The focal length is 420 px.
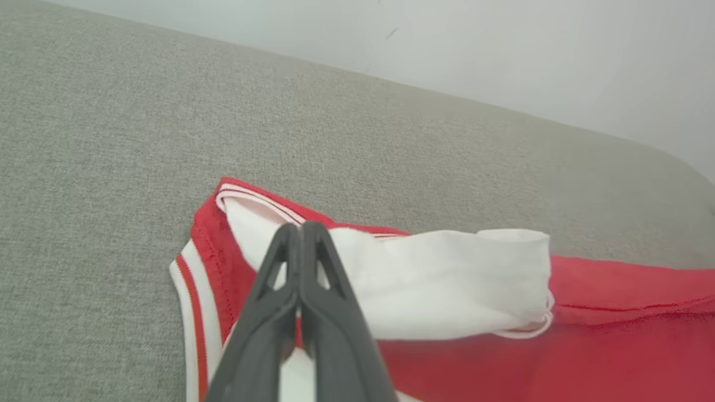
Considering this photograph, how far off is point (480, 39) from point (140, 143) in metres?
0.514

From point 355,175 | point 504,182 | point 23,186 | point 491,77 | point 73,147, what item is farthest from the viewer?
point 491,77

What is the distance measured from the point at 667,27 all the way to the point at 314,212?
2.230ft

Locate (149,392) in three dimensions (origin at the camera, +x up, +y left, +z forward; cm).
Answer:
(-7.0, 7.5, 13.6)

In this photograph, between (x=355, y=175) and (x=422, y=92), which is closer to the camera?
(x=355, y=175)

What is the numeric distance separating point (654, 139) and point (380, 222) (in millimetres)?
770

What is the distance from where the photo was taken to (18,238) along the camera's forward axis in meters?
0.150

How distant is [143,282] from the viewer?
0.161 m

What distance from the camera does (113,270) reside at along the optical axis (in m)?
0.159

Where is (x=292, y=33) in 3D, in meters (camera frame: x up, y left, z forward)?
(0.214, 0.084, 0.530)

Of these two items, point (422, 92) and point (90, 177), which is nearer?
point (90, 177)

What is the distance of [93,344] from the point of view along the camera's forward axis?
0.137 m

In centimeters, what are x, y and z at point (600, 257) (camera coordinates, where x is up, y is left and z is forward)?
(-4.0, -17.0, 31.2)

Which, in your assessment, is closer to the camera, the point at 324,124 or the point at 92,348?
the point at 92,348

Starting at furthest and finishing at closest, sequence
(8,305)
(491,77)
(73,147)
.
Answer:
(491,77) → (73,147) → (8,305)

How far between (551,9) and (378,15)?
0.235 m

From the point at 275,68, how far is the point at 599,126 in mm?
626

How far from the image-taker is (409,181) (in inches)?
11.19

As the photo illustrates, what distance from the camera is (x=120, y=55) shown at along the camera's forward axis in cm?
27.4

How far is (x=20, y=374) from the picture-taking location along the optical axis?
0.121 m

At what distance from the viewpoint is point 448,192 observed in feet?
0.961

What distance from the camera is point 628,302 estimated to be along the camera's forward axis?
0.250 metres

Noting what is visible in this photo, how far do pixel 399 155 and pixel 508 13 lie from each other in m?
0.386
